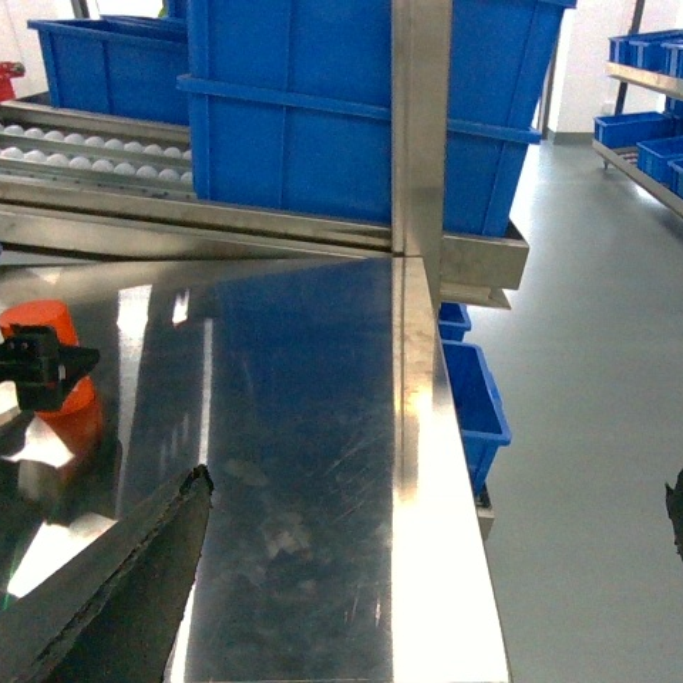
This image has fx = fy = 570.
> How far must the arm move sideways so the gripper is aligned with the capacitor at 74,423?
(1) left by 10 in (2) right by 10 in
(1) left by 10 in
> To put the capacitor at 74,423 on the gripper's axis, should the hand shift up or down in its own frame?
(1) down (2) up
(1) down
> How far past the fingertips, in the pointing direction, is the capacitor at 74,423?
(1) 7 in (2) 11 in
(2) 11 in
